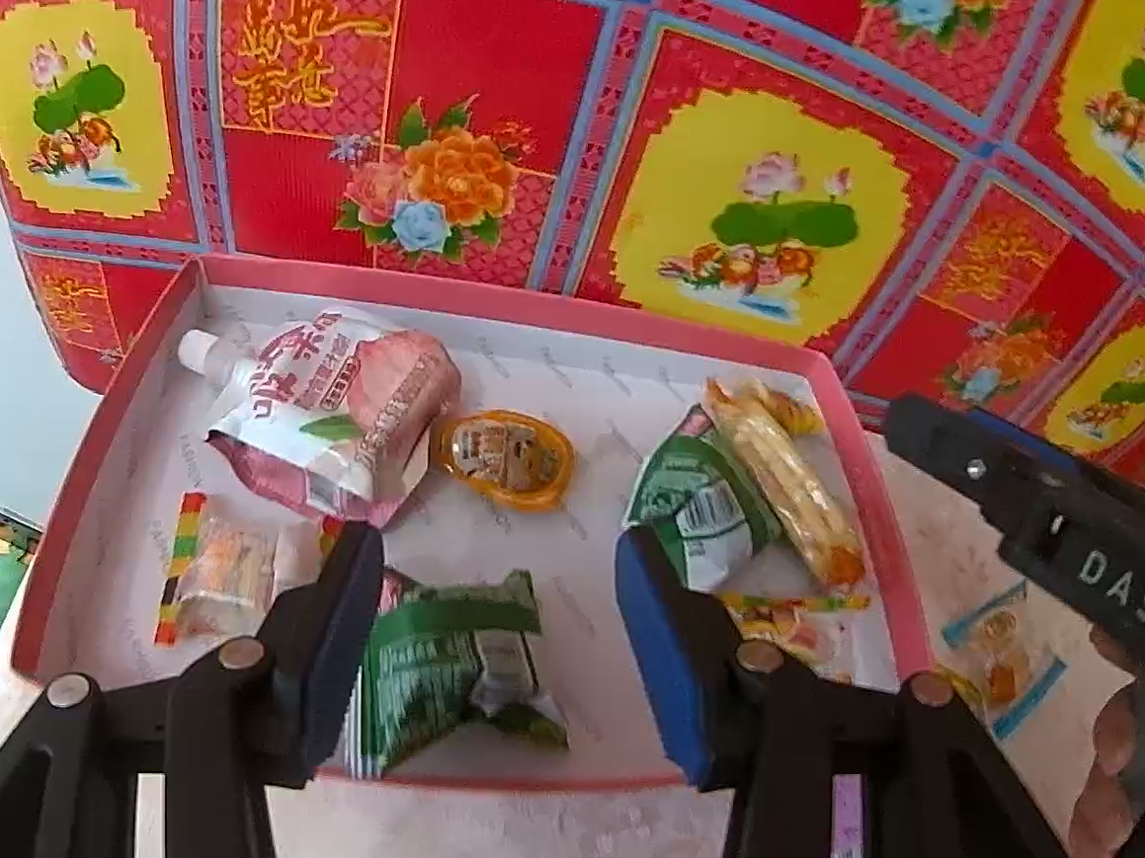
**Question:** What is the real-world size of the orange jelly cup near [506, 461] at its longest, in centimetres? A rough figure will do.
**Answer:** ~5 centimetres.

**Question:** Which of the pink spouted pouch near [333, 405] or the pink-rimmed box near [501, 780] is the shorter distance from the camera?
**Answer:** The pink-rimmed box.

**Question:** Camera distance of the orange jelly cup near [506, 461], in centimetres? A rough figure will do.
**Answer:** ~20 centimetres.

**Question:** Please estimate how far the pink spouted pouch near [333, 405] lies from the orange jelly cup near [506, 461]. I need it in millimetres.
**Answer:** ~59 millimetres.

